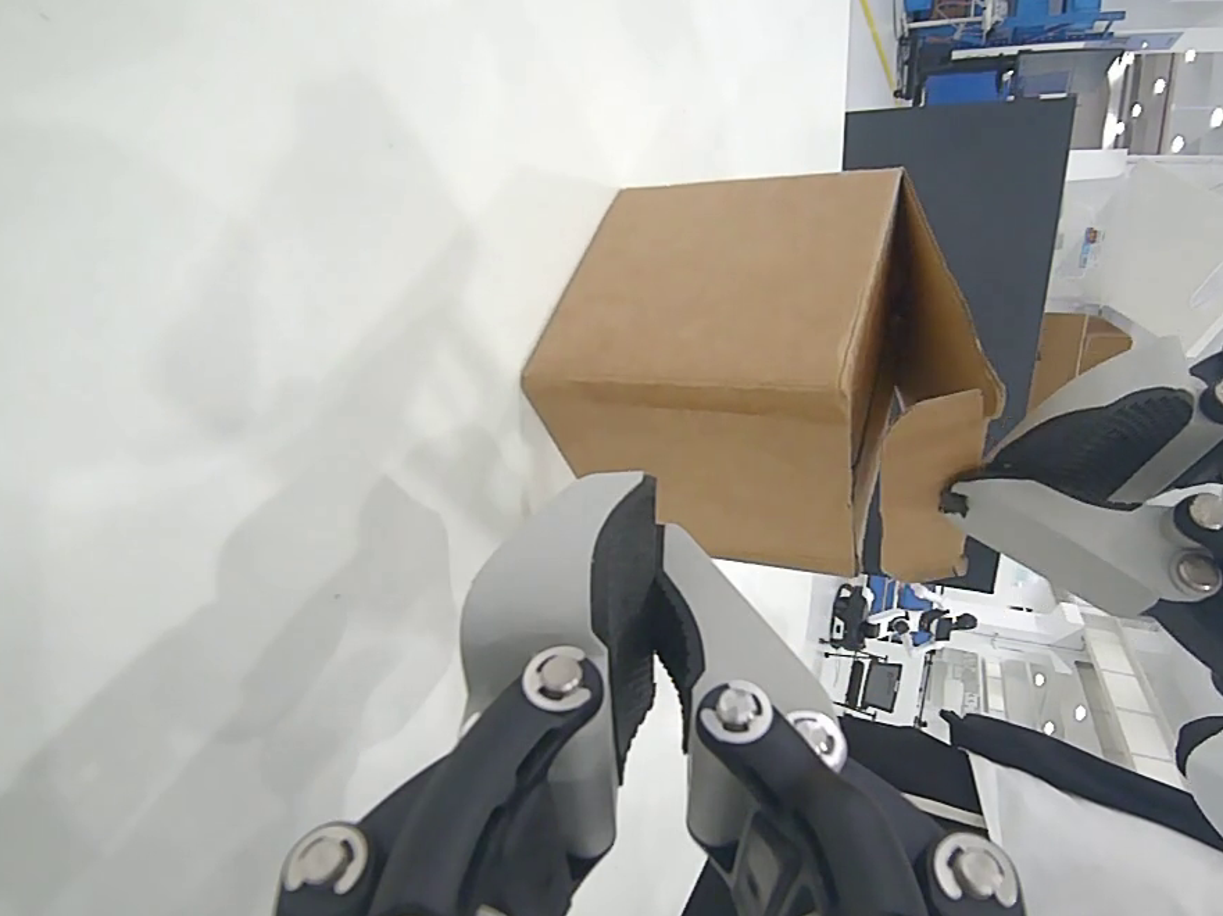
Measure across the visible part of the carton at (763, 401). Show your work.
Real size ≈ 11.0 cm
Edge pixels: (747, 180), (775, 566)
Size in the image = √((775 - 747)² + (566 - 180)²) = 387 px
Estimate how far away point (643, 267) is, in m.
0.18
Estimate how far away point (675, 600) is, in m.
0.11
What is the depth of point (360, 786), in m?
0.14
